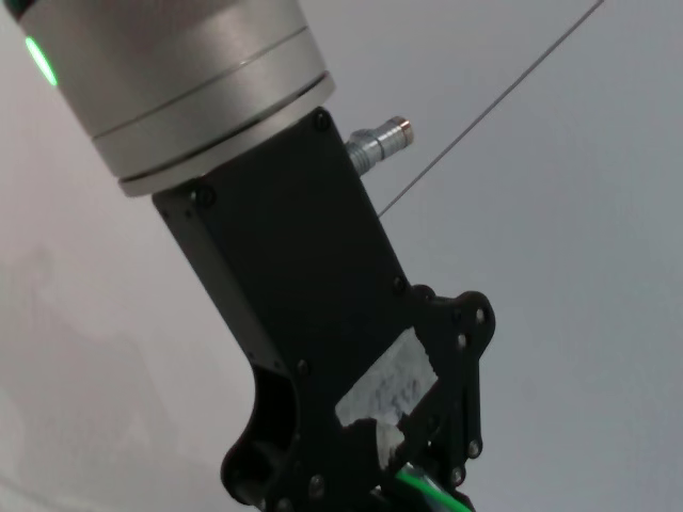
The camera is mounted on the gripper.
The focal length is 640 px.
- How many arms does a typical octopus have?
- A typical octopus has eight arms.
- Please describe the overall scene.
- A black mechanical gripper body is attached to a silver cylindrical section and extends diagonally across the image. A torn, pale patch is stuck to the black body, and bright green areas appear at the upper left and near the bottom. The background is a pale grey surface crossed by a thin dark line at the upper right.
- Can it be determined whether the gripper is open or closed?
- No, the gripper's fingertips are not clearly in view, so its state cannot be determined.
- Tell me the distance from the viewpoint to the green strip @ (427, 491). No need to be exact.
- 200 mm
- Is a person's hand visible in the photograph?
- No, there is no hand visible in the photograph.
